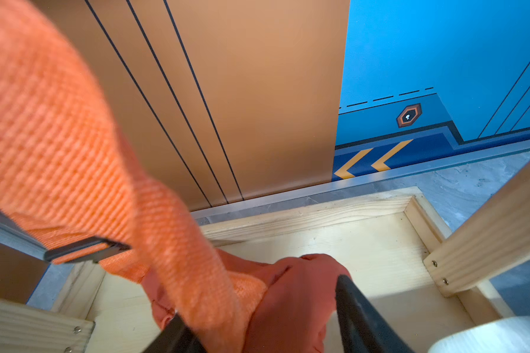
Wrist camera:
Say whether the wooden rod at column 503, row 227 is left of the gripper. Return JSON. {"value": false}
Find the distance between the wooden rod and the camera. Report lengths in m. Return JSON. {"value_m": 0.174}
